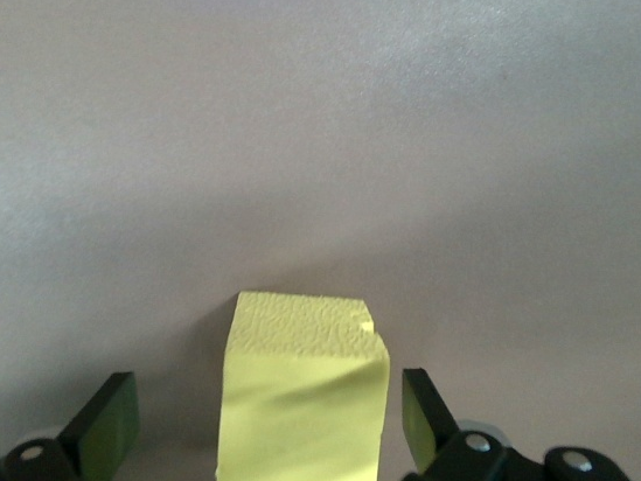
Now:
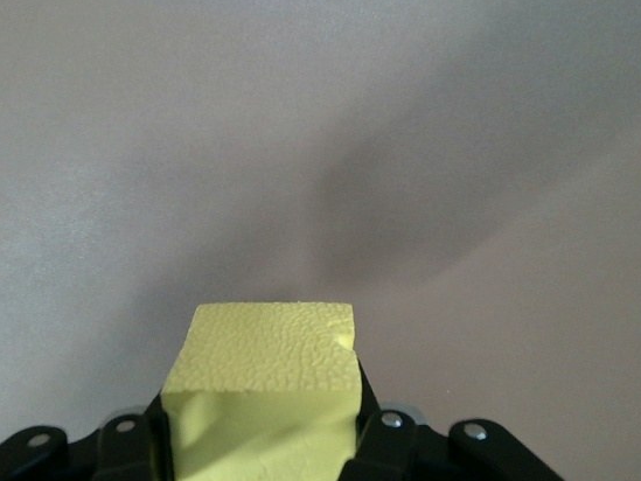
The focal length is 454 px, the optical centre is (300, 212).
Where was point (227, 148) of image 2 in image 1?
[464, 61]
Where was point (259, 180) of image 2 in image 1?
[482, 112]
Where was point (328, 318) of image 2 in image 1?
moved
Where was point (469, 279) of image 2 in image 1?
out of view
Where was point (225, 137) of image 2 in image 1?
[469, 47]
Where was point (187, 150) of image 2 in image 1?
[420, 43]
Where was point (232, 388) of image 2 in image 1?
moved
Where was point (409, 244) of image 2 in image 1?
[606, 253]
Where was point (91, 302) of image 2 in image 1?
[211, 184]
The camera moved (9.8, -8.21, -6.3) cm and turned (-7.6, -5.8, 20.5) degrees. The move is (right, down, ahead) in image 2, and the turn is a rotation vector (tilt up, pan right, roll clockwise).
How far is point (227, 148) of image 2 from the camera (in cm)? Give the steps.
Same point in image 1: (464, 61)
Lens distortion: small
Corrected for the turn = (464, 61) rotated by (7.6, 5.8, -20.5) degrees = (447, -79)
Shift in y = -79 - 148 = -227 px
Pixels from centre = -79 - 212 = -291 px
Depth = (focal length * move down - pixels from centre * move ahead) / shift = (454 * (-8.21) - (-291) * (-6.3)) / (-227) = (-3727.34 - 1833.3) / (-227) = -5560.64 / (-227) = 24.5 cm
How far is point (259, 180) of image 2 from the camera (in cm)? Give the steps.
Same point in image 1: (482, 112)
Lens distortion: small
Corrected for the turn = (482, 112) rotated by (7.6, 5.8, -20.5) degrees = (484, -31)
Shift in x = 484 - 259 = 225 px
Pixels from centre = 484 - 300 = 184 px
Depth = (focal length * move right - pixels from centre * move ahead) / shift = (454 * 9.8 - 184 * (-6.3)) / 225 = (4449.2 - (-1159.2)) / 225 = 5608.4 / 225 = 24.9 cm
